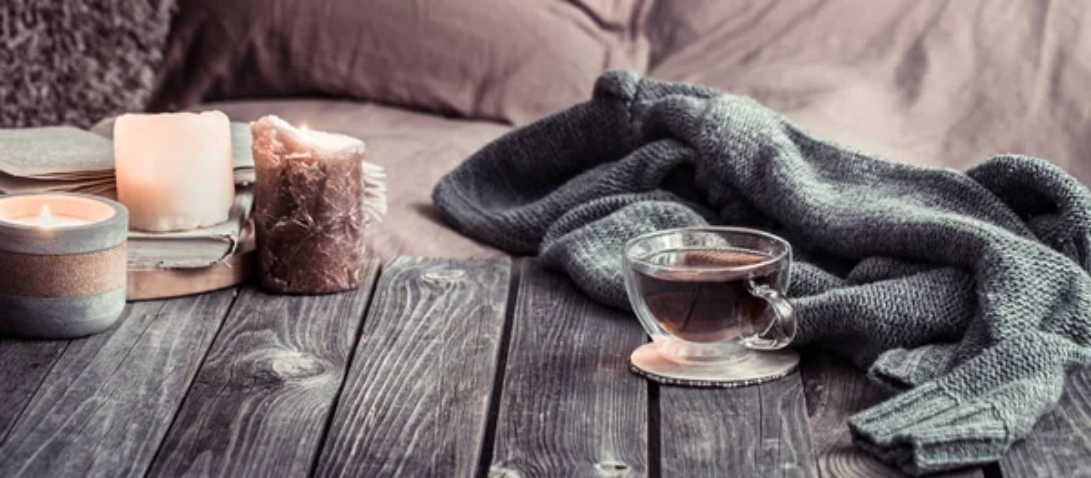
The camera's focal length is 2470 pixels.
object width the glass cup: 0.12 m
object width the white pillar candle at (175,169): 0.10 m
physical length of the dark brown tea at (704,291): 0.09 m
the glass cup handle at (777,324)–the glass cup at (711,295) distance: 0.05 m
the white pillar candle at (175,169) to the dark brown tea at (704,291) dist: 0.44 m
